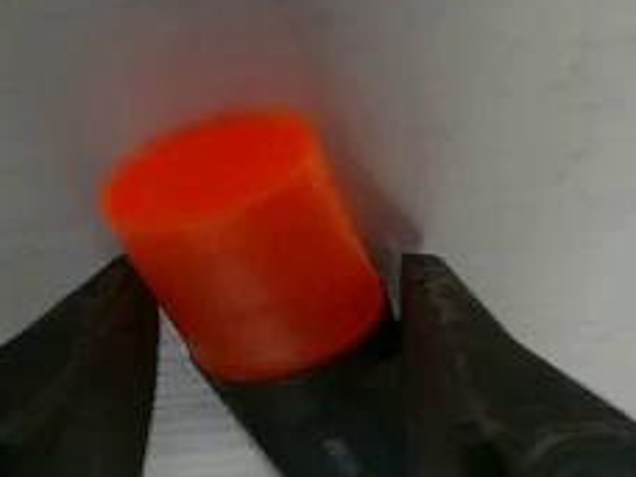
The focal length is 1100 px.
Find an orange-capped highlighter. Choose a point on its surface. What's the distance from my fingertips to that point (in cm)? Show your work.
Where the fingertips would meet: pixel (274, 276), depth ~ 14.9 cm
Orange-capped highlighter: pixel (227, 213), depth ~ 11.9 cm
Forward = object depth - fingertip depth = 11.9 - 14.9 = -3.0 cm
Right of the fingertips ~ -0.4 cm
Down from the fingertips ~ -1.0 cm
Total distance = sqrt(forward**2 + right**2 + down**2) = sqrt((-3.0)**2 + (-0.4)**2 + (-1.0)**2) = 3.2 cm
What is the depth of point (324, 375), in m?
0.134
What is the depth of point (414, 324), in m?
0.121
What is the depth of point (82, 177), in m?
0.135
